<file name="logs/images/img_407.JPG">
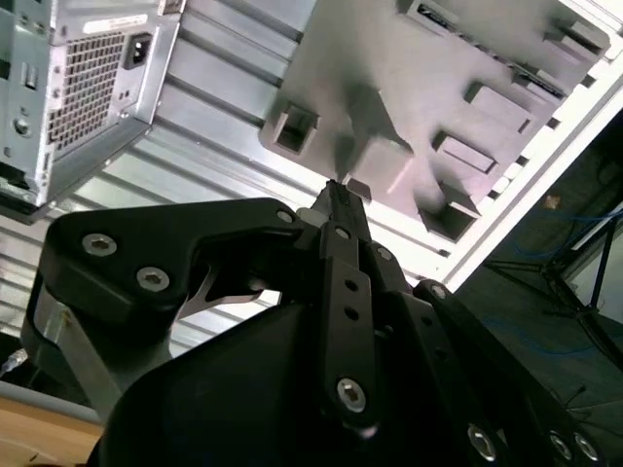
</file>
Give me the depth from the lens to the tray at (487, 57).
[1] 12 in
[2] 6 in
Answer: 1
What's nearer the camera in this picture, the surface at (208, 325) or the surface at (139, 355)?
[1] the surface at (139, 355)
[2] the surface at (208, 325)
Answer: 1
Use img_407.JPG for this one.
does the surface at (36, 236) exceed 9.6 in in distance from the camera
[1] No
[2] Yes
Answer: 2
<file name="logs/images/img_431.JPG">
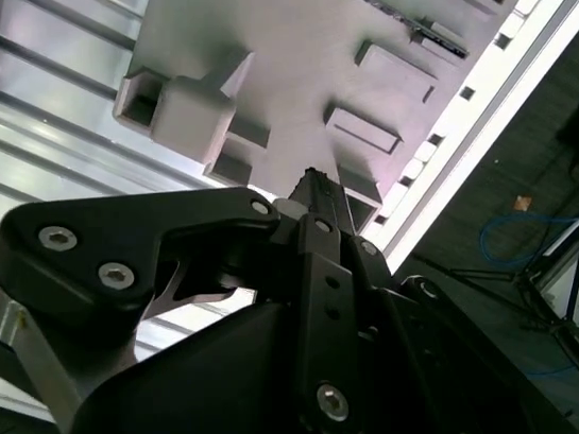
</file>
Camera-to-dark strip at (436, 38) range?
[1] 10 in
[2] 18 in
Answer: 1
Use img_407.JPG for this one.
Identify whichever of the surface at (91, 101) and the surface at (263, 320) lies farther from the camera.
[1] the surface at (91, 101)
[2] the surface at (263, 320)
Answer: 1
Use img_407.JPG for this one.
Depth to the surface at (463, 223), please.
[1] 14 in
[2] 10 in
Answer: 1
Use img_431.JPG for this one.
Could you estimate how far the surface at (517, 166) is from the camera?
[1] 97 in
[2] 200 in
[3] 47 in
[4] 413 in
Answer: 3
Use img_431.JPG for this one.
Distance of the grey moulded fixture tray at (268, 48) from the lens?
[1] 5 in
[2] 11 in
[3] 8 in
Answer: 2
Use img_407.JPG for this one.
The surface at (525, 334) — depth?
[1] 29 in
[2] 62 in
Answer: 2
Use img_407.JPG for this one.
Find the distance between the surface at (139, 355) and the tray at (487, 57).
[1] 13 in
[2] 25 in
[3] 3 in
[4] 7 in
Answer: 1
